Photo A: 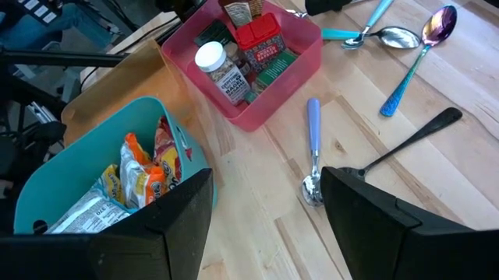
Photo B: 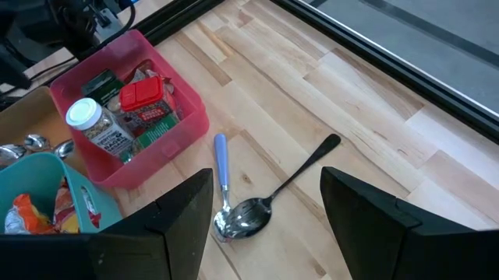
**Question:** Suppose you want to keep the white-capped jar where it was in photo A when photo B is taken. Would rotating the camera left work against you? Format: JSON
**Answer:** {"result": "no"}

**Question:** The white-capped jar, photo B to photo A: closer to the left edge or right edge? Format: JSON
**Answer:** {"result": "right edge"}

